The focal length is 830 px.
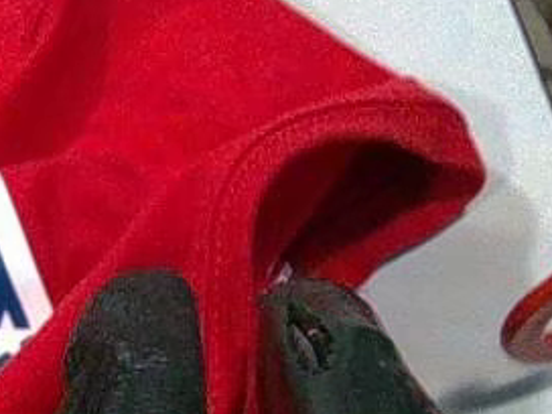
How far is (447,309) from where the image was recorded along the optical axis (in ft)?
0.586

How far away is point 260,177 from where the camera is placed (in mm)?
136

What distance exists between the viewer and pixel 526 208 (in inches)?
7.49

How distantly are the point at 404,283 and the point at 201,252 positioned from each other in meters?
0.071

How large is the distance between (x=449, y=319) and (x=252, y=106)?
7.3 centimetres

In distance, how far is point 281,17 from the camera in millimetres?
225

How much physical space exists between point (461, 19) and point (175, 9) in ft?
0.258

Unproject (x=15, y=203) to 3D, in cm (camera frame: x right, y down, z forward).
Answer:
(-6.2, -0.1, 18.8)

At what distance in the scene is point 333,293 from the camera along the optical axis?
89 millimetres

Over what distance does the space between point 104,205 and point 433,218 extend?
0.077m

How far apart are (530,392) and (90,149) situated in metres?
0.123

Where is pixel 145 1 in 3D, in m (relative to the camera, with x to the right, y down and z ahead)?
(-0.039, -0.060, 0.243)

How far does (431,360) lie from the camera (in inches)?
6.79

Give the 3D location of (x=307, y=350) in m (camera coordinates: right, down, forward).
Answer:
(0.003, 0.013, 0.078)

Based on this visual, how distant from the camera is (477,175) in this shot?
19.0 cm

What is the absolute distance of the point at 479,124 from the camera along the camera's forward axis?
0.681 ft

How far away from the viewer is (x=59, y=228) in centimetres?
19.2

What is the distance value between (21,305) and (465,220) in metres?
0.103
